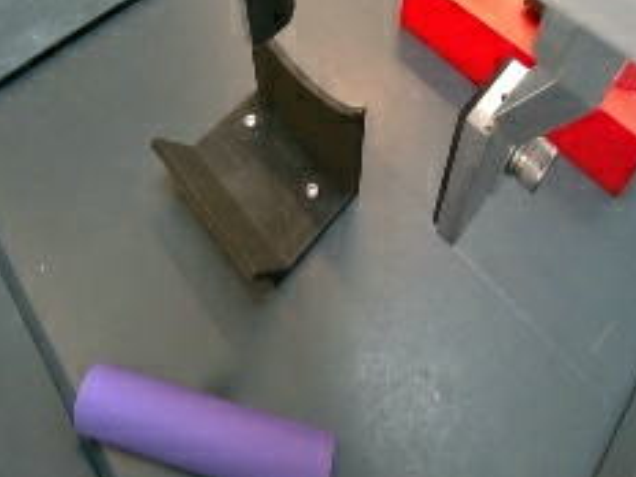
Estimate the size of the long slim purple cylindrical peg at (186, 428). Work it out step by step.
Physical size: about 14.9 cm
Edge pixels: (77, 393), (331, 475)
Size in the image = sqrt((331 - 77)^2 + (475 - 393)^2) = 267 px
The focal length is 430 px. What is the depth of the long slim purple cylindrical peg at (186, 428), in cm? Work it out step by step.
Depth = focal length * physical size / size in the image = 430 * 14.9 / 267 = 24.0 cm
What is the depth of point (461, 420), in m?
0.27
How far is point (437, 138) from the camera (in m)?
0.37
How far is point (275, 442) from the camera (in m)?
0.24
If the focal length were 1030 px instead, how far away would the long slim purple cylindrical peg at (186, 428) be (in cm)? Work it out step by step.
Depth = focal length * physical size / size in the image = 1030 * 14.9 / 267 = 57.5 cm
